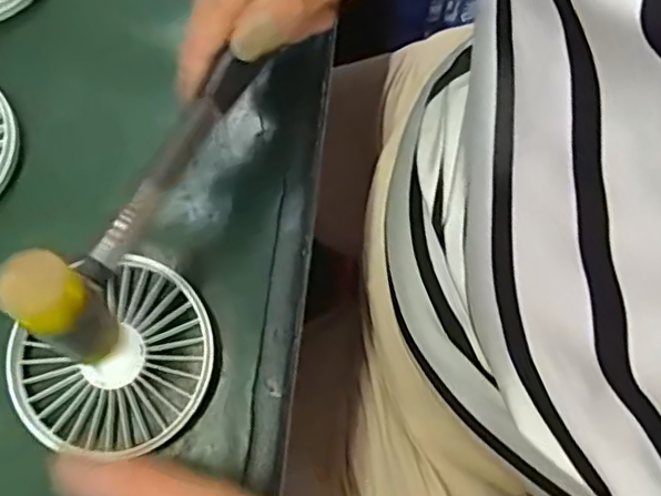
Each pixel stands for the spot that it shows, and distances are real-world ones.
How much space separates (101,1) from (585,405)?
0.984 feet

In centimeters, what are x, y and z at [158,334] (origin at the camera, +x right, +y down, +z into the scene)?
(-7.8, 3.9, 30.4)

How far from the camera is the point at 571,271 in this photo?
0.742 ft

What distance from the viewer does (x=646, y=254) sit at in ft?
0.67

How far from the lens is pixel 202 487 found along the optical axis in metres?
0.24

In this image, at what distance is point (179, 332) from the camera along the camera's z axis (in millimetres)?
306

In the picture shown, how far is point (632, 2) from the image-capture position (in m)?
0.21

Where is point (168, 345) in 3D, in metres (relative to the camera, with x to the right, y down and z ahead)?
(-0.073, 0.044, 0.303)

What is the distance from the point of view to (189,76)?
28.0 cm

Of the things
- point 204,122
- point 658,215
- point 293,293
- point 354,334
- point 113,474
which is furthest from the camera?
point 354,334

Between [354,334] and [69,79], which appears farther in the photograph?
[354,334]

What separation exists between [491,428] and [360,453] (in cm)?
12.8

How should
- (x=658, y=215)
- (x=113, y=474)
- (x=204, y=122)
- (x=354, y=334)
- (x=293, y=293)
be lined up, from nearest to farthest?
(x=658, y=215)
(x=113, y=474)
(x=204, y=122)
(x=293, y=293)
(x=354, y=334)

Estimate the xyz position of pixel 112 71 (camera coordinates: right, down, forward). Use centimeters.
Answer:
(-11.0, -8.8, 34.1)

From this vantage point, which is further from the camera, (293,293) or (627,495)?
(293,293)

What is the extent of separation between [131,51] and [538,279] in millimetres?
232

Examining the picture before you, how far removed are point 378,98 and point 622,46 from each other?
1.086 ft

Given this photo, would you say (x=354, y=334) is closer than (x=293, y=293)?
No

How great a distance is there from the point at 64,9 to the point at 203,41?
12.3 centimetres

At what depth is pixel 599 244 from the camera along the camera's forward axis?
218 millimetres

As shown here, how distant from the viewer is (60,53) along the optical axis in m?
0.34

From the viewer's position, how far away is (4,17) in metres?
0.35

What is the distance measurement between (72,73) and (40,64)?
1.7cm
